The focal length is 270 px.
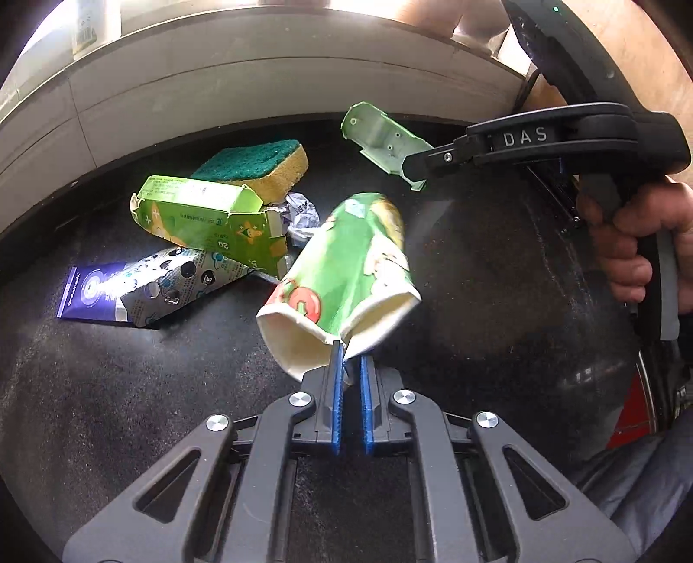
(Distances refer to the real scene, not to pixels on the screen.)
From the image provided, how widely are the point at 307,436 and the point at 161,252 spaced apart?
173mm

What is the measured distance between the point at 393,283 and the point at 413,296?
1.1cm

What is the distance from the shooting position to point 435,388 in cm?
17.5

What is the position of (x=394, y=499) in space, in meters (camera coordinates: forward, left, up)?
(0.129, -0.030, -0.143)

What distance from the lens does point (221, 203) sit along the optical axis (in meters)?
0.14

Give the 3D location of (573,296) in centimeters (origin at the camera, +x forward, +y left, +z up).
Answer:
(26.3, -30.5, -2.1)

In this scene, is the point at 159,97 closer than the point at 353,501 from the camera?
No

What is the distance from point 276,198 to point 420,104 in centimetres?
27.2

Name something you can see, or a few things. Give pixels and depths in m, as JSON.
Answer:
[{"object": "green carton", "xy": [203, 217], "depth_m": 0.146}, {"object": "squashed green paper cup", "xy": [346, 268], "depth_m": 0.134}, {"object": "white tiled wall", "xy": [260, 87], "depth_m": 0.210}, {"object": "black counter", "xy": [498, 281], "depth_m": 0.242}]

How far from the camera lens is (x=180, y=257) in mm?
157

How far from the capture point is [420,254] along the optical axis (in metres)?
0.24

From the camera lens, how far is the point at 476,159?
10.1 centimetres

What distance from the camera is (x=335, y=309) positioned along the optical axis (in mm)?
124

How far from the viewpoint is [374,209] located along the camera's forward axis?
0.533ft

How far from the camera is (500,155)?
0.289ft

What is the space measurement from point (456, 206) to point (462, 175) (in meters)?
0.09

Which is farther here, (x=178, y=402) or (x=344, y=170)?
(x=344, y=170)

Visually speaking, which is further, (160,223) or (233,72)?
(233,72)
